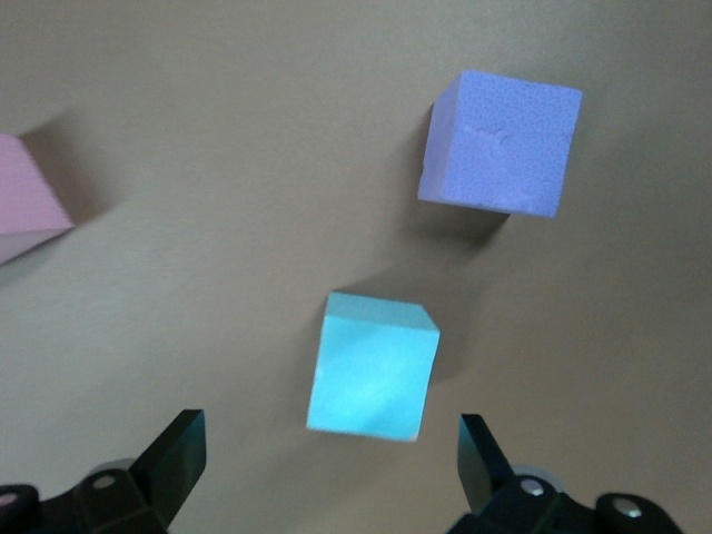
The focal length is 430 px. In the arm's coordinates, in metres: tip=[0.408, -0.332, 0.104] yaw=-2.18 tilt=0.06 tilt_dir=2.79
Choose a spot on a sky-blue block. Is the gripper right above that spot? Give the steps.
Sky-blue block: pixel (379, 344)
Spot straight below the gripper: (337, 380)
Gap right in the image ≈ 0.023 m
Gap up in the image ≈ 0.018 m
Image right, in the arm's axes = (cos(yaw), sin(yaw)) = (cos(-2.18), sin(-2.18)) = (-0.572, -0.820)
Image up, in the arm's axes = (-sin(yaw), cos(yaw)) = (0.820, -0.572)
Move = gap right * image right + gap up * image up = 0.023 * (-0.572, -0.820) + 0.018 * (0.820, -0.572) = (0.002, -0.029) m
New position = tip + move = (0.408, -0.332) + (0.002, -0.029) = (0.410, -0.361) m
Length of the move = sqrt(0.002^2 + (-0.029)^2) = 0.029 m
Lined up (within 0.02 m)? 0.029 >= 0.02, so no
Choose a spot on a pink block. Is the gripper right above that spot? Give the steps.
Pink block: pixel (33, 217)
Spot straight below the gripper: (337, 380)
Gap right in the image ≈ -0.162 m
Gap up in the image ≈ 0.085 m
Image right, in the arm's axes = (cos(yaw), sin(yaw)) = (cos(-2.18), sin(-2.18)) = (-0.572, -0.820)
Image up, in the arm's axes = (-sin(yaw), cos(yaw)) = (0.820, -0.572)
Move = gap right * image right + gap up * image up = -0.162 * (-0.572, -0.820) + 0.085 * (0.820, -0.572) = (0.162, 0.084) m
New position = tip + move = (0.408, -0.332) + (0.162, 0.084) = (0.570, -0.248) m
Length of the move = sqrt(0.162^2 + 0.084^2) = 0.182 m
Lined up (within 0.02 m)? 0.182 >= 0.02, so no
